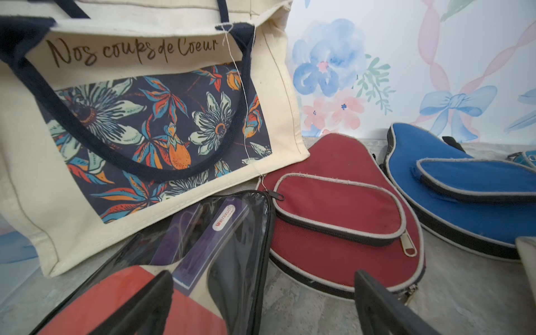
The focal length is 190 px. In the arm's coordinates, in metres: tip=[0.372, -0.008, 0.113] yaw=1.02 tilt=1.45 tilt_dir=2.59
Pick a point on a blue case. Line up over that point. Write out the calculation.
Blue case: at (464, 185)
Where the gripper would land: (265, 333)
Error right in the image ≈ 0.247 m
Error up in the image ≈ 0.131 m
Image right, in the arm's axes = (cos(yaw), sin(yaw)) = (cos(1.02), sin(1.02)) = (0.523, 0.852)
Image up, in the arm's axes = (-sin(yaw), cos(yaw)) = (-0.852, 0.523)
Move = error right × image right + error up × image up = 0.247 × (0.523, 0.852) + 0.131 × (-0.852, 0.523) = (0.018, 0.279) m
Goal = tip + move = (0.372, -0.008) + (0.018, 0.279) = (0.390, 0.271) m
Length of the move = √(0.018² + 0.279²) = 0.280 m
Already lined up (within 0.02 m)? 0.280 ≥ 0.02, so no
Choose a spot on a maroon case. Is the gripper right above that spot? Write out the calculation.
Maroon case: at (342, 220)
Where the gripper would land: (265, 333)
Error right in the image ≈ 0.081 m
Error up in the image ≈ 0.084 m
Image right, in the arm's axes = (cos(yaw), sin(yaw)) = (cos(1.02), sin(1.02)) = (0.523, 0.852)
Image up, in the arm's axes = (-sin(yaw), cos(yaw)) = (-0.852, 0.523)
Move = error right × image right + error up × image up = 0.081 × (0.523, 0.852) + 0.084 × (-0.852, 0.523) = (-0.029, 0.113) m
Goal = tip + move = (0.372, -0.008) + (-0.029, 0.113) = (0.343, 0.105) m
Length of the move = √((-0.029)² + 0.113²) = 0.117 m
Lined up (within 0.02 m)? 0.117 ≥ 0.02, so no
